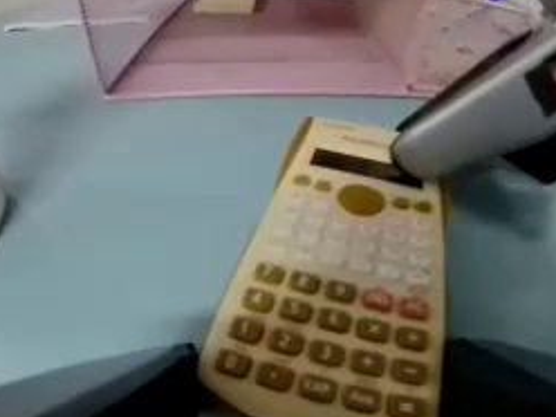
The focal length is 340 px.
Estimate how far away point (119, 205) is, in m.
0.152
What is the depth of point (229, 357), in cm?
9.0
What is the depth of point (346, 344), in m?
0.095
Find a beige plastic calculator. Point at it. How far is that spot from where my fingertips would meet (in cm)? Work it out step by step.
Where the fingertips would meet: pixel (336, 338), depth: about 11.0 cm
Beige plastic calculator: pixel (326, 332), depth: about 9.8 cm
Forward = object depth - fingertip depth = 9.8 - 11.0 = -1.2 cm
Right of the fingertips: about -0.4 cm
Down from the fingertips: about -0.8 cm
Straight-line distance = sqrt(forward^2 + right^2 + down^2) = sqrt((-1.2)^2 + (-0.4)^2 + (-0.8)^2) = 1.5 cm
